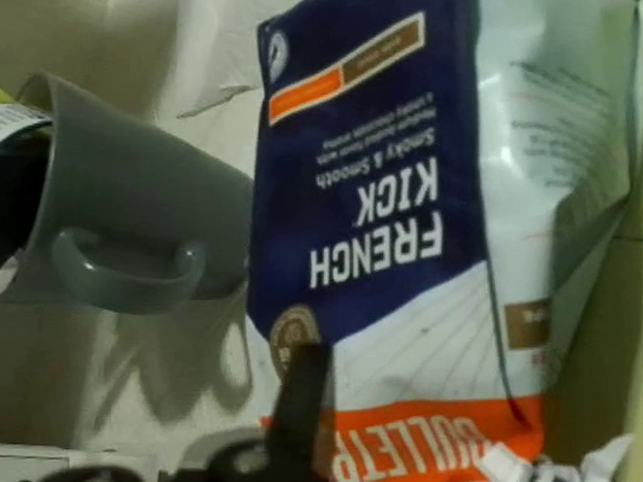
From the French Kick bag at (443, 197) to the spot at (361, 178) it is 3.3 cm.
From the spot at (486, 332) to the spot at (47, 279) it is 22.6 cm.
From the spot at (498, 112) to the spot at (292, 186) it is 7.1 cm.
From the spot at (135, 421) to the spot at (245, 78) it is 19.9 cm.
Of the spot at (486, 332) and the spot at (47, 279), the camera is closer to the spot at (486, 332).
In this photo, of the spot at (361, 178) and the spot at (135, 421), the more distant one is the spot at (135, 421).
